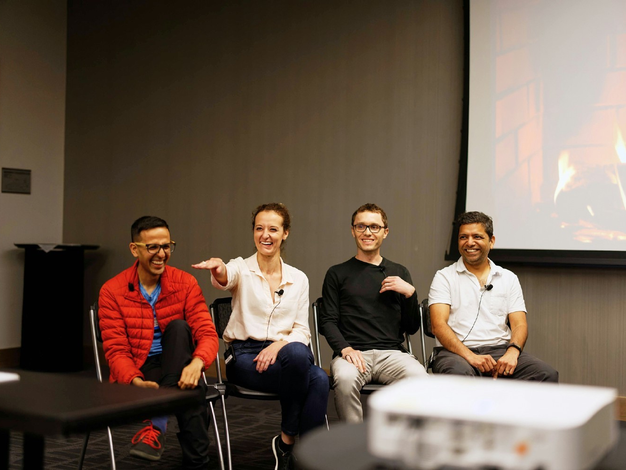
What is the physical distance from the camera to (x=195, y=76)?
5.50 meters

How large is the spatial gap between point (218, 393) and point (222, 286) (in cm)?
49

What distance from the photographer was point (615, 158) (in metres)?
3.65

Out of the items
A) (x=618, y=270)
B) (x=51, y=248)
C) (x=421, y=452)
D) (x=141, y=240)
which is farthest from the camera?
(x=51, y=248)

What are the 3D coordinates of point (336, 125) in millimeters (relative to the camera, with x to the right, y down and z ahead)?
(174, -794, 4737)

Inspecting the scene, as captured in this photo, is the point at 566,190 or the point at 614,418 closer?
the point at 614,418

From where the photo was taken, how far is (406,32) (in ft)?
14.6

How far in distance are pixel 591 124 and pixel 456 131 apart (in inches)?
32.6

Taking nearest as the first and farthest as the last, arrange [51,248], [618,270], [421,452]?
[421,452]
[618,270]
[51,248]

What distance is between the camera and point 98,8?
618 cm

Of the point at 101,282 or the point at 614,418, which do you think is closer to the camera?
the point at 614,418

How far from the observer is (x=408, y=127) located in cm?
443

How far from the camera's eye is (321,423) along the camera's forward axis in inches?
113

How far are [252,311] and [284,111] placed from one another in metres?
2.29

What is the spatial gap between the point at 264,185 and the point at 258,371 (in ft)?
7.89

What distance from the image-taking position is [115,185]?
599cm

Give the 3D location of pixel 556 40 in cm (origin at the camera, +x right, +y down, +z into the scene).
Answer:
(143, -114, 383)

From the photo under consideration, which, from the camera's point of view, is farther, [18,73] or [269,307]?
[18,73]

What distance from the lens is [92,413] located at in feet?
4.23

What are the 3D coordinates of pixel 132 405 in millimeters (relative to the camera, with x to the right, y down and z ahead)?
(-373, 352, 1360)

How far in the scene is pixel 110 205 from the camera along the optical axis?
6021mm

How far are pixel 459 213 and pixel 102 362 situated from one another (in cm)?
360

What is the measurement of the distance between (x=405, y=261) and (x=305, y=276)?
132cm
